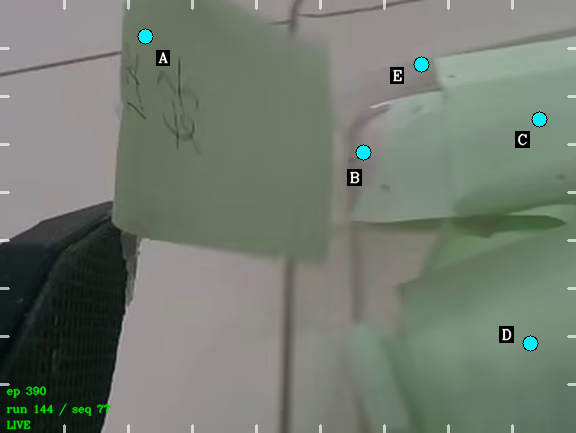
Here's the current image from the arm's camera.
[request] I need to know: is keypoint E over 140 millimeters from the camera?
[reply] Yes.
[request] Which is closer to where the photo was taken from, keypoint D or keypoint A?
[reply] Keypoint A.
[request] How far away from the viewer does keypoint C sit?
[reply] ~197 millimeters.
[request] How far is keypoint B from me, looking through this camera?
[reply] ~223 millimeters.
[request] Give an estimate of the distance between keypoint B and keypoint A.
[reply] ~128 millimeters.
